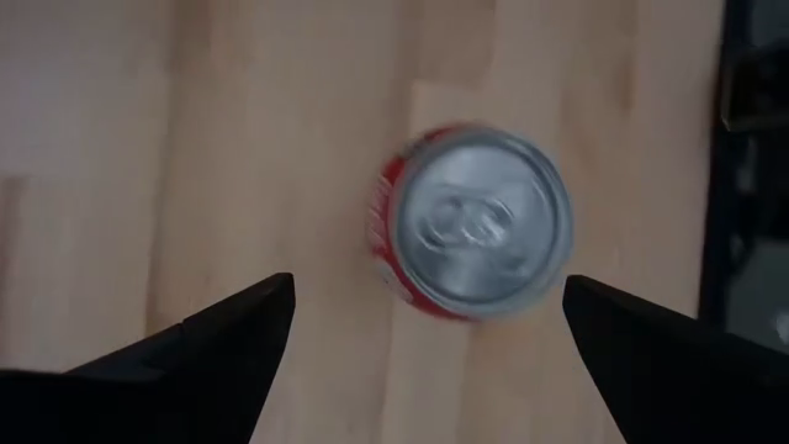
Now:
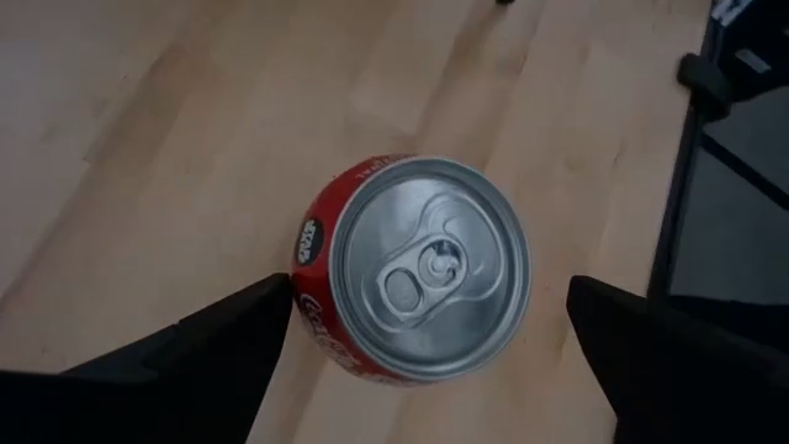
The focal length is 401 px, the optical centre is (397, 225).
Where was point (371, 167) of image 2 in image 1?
moved
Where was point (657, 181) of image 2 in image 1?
out of view
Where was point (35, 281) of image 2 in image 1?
[173, 174]
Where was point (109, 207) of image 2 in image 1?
[197, 106]
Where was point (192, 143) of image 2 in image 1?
[236, 33]
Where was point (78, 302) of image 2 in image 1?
[206, 182]
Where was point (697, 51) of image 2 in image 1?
out of view
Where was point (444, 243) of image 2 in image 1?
moved
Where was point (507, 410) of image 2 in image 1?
[585, 182]
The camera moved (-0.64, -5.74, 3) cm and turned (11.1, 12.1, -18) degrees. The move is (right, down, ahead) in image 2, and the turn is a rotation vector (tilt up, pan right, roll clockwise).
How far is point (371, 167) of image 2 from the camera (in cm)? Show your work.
In image 1: it moved, so can't triangulate
Estimated depth ~ 10.3 cm
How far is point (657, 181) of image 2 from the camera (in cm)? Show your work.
In image 1: out of view, so can't triangulate
Estimated depth ~ 30.1 cm
